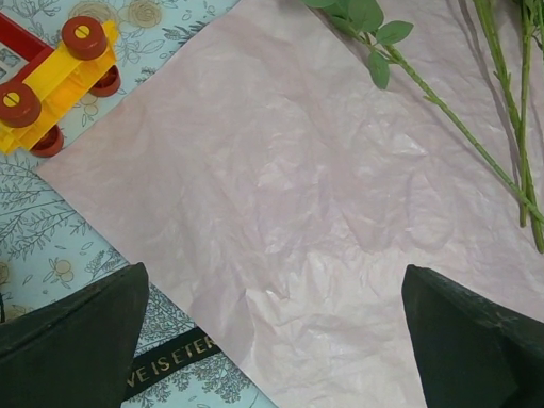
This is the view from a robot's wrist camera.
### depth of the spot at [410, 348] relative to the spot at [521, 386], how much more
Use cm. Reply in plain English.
That's about 29.7 cm.

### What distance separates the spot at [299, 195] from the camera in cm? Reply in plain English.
Estimated at 37.9 cm.

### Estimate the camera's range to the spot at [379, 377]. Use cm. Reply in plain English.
Depth: 36.0 cm.

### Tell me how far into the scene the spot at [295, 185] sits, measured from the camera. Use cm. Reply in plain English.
Close to 38.0 cm.

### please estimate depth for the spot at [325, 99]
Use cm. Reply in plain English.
40.3 cm.

